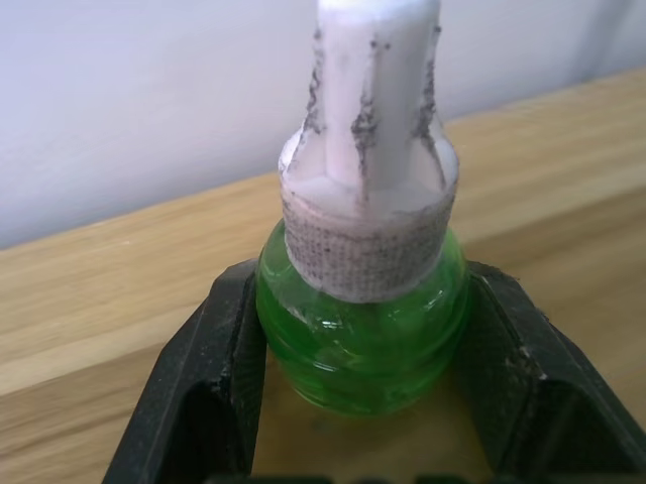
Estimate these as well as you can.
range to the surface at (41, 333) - 4 in
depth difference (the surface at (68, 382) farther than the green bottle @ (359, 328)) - 1 in
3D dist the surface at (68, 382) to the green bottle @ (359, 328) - 3 in
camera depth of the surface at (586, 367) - 2 in
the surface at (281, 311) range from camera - 3 in
